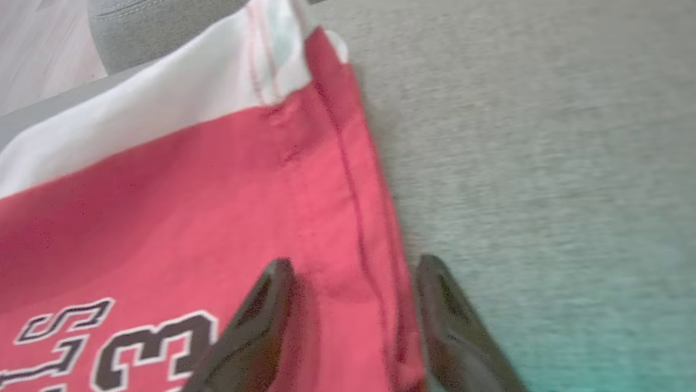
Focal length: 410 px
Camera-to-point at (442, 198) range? 4.2 in.
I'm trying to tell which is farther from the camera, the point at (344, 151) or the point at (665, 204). The point at (344, 151).
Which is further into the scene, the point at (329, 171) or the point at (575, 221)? The point at (329, 171).
